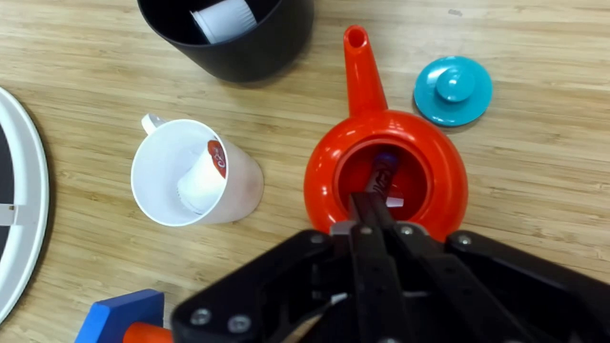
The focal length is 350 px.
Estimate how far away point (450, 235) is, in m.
0.124
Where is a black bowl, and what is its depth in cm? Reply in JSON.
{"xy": [271, 52], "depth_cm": 26.8}
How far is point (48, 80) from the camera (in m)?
0.376
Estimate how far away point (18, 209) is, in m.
0.318
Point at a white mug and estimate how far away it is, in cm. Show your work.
Position in the image: (143, 181)
Opposite edges: (130, 176), (259, 167)
Size in pixels = √((259 − 130)² + (176 − 167)²) = 129 px
True size ≈ 9.7 cm
Distance = focal length × true size ÷ size in pixels = 350 × 9.7 ÷ 129 = 26.3 cm
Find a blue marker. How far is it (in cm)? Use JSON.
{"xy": [381, 174], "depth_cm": 21.9}
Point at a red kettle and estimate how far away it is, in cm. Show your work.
Position in the image: (448, 166)
Opposite edges: (334, 126), (463, 163)
Size in pixels = √((463 − 334)² + (163 − 126)²) = 134 px
True size ≈ 7.9 cm
Distance = focal length × true size ÷ size in pixels = 350 × 7.9 ÷ 134 = 20.6 cm
